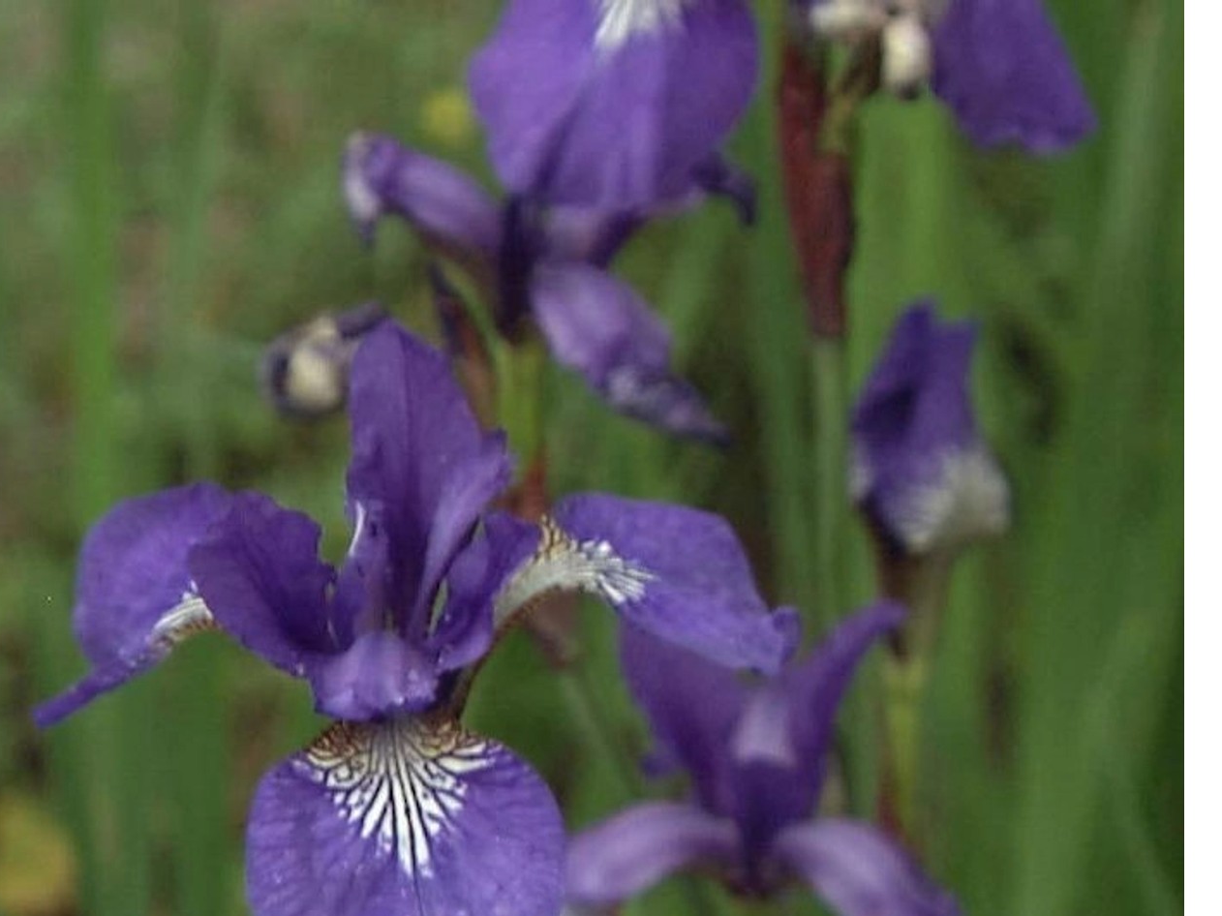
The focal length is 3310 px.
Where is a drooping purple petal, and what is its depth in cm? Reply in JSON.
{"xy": [405, 870], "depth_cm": 35.3}
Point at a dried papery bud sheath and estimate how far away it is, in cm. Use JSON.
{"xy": [815, 188], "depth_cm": 45.3}
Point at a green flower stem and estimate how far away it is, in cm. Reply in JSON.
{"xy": [829, 475], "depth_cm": 46.8}
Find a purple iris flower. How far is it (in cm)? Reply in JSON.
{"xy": [397, 679], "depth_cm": 36.4}
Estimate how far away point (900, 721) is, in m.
0.49
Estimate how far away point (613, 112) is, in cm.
43.3
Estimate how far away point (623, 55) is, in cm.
43.3
